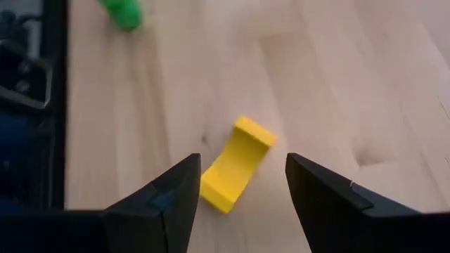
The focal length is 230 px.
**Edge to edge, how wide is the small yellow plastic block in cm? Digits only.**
2.7

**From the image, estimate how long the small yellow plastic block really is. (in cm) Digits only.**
6.0

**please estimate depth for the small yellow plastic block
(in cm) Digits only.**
15.7

